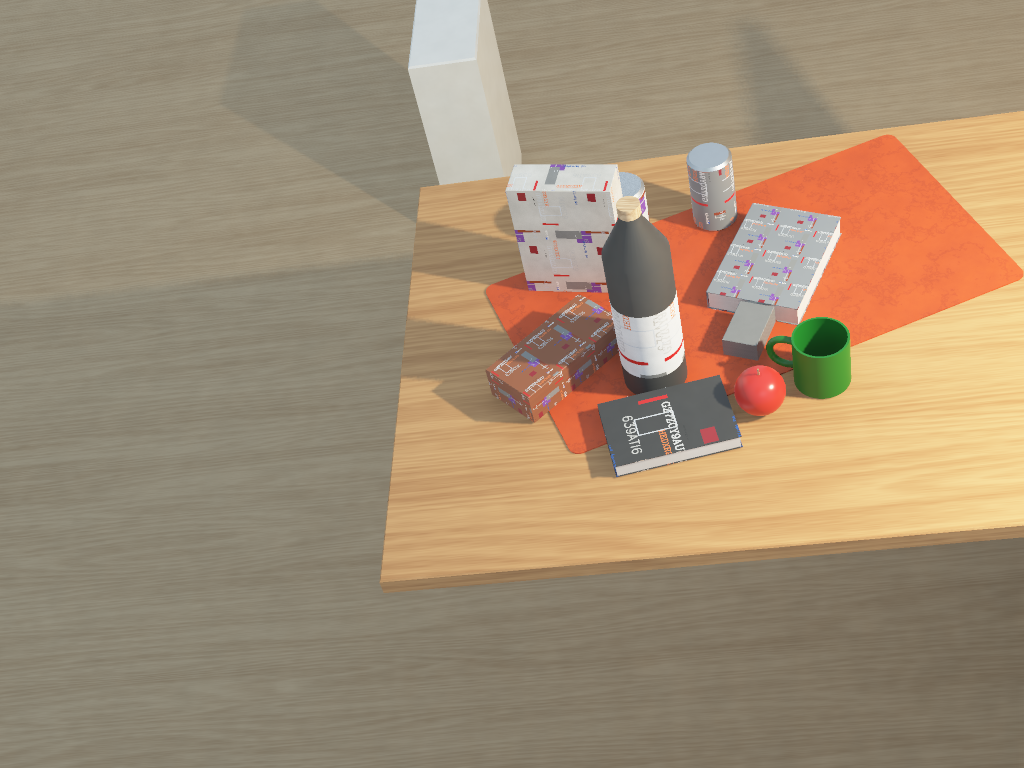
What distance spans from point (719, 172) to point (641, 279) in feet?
1.183

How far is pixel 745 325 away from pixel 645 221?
0.278 meters

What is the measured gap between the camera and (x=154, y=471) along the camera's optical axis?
3.366m

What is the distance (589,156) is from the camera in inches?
151.49

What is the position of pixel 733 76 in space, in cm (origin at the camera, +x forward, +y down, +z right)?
(396.7, -80.3, 57.8)

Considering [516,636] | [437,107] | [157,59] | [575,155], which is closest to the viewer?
[516,636]

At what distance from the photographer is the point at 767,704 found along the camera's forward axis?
8.854ft

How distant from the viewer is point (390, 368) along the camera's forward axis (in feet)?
11.331

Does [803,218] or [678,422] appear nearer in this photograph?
[678,422]

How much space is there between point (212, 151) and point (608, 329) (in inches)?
91.75

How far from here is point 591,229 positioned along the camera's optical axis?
214.6cm

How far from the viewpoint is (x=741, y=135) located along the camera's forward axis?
3796 millimetres

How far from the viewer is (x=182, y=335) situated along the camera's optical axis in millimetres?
3660

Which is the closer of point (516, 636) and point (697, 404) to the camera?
point (697, 404)

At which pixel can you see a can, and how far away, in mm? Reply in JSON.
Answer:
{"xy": [712, 186], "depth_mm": 2215}

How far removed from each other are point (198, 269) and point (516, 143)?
0.860 meters

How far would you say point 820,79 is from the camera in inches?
153.24

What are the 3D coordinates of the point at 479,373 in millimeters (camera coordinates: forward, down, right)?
(2171, -15, -46)
